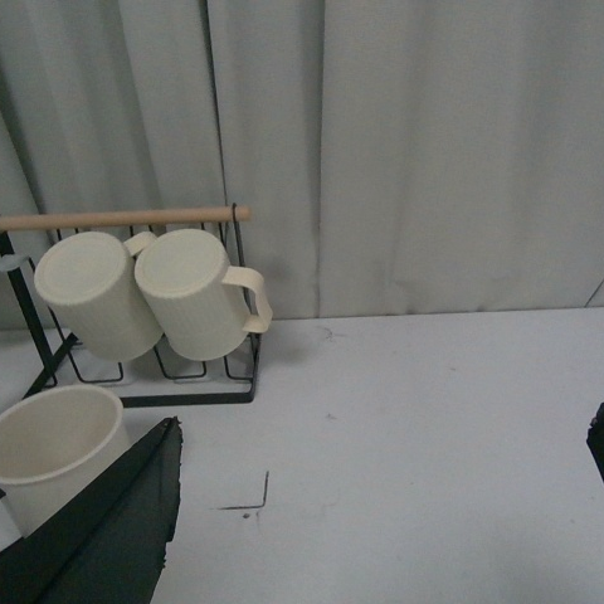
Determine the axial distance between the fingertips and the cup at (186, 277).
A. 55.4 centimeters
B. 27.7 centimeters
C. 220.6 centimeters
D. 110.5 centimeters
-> B.
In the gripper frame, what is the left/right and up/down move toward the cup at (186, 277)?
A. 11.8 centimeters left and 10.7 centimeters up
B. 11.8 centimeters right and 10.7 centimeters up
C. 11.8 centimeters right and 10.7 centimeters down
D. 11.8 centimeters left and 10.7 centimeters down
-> D.
